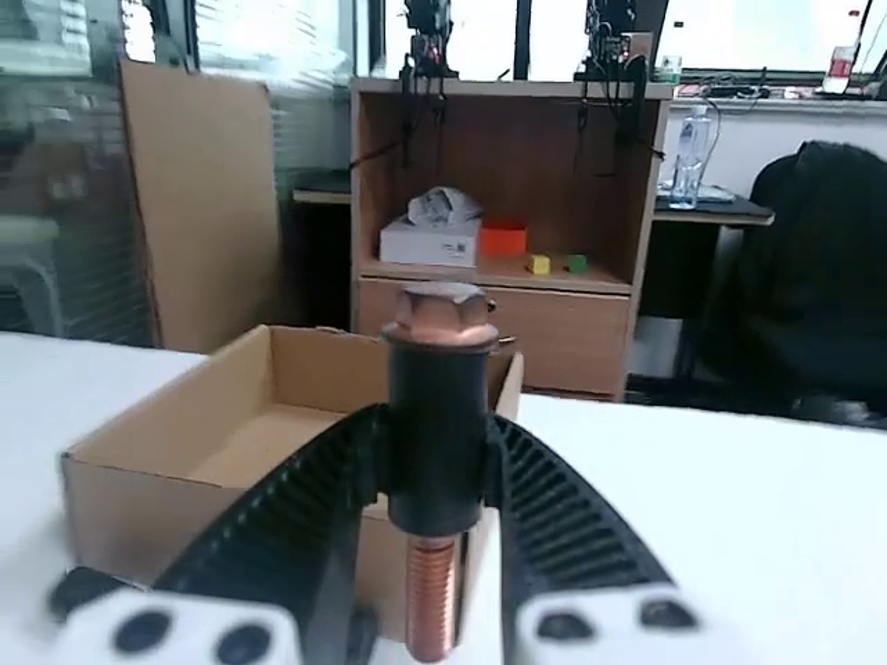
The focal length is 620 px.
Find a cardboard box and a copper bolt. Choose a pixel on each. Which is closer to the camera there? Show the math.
Cardboard box: pixel (153, 477), depth: about 23.1 cm
Copper bolt: pixel (433, 554), depth: about 13.5 cm
Compare the depths: 13.5 < 23.1
Answer: copper bolt
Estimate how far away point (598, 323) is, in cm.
147.6
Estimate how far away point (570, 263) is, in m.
1.578
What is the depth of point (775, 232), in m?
2.429
